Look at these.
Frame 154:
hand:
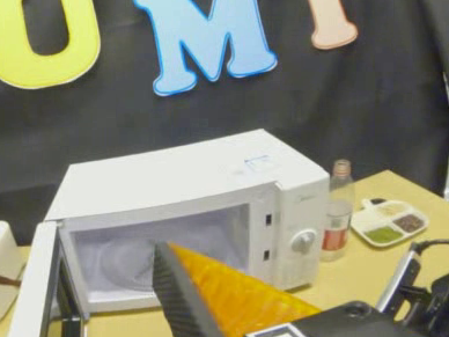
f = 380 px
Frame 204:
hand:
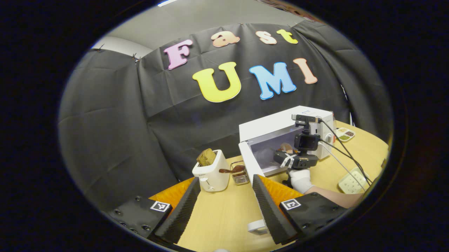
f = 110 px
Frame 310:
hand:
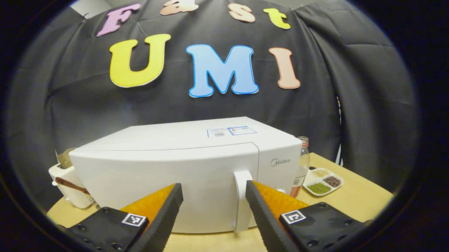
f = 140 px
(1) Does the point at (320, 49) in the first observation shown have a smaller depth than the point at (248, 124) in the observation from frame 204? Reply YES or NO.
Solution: NO
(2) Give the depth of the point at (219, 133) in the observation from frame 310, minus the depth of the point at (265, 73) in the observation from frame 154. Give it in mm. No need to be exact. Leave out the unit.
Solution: -761
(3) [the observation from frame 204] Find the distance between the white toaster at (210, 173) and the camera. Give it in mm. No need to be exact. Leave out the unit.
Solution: 455
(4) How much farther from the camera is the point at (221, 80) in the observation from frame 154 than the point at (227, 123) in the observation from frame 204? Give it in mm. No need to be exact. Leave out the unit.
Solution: 169
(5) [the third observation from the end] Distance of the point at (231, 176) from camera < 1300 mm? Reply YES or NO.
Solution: YES
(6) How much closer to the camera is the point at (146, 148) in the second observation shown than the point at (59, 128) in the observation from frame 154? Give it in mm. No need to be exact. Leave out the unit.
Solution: 190
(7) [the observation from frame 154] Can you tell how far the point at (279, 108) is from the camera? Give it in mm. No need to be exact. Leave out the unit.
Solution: 1048
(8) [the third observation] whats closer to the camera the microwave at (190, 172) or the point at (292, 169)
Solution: microwave at (190, 172)
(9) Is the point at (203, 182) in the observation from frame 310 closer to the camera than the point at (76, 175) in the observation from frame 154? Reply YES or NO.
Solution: YES
